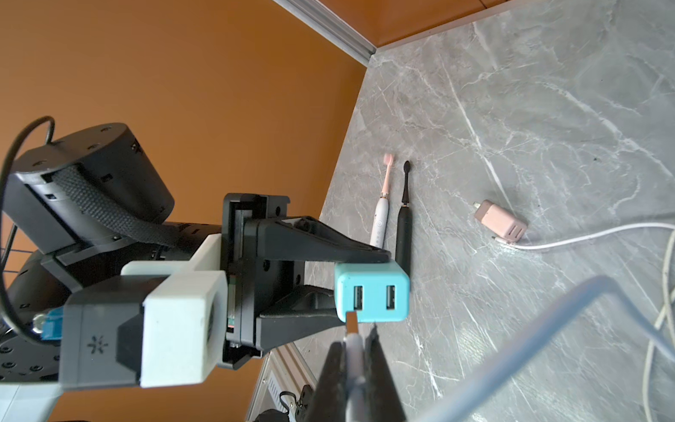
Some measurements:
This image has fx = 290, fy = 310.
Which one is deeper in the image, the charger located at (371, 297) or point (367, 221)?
Point (367, 221)
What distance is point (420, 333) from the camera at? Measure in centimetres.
43.4 cm
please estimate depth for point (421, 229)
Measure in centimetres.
47.2 cm
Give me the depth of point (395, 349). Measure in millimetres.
466 mm
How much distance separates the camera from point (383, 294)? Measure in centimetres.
15.9 cm
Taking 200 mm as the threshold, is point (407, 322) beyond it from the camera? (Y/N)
Y
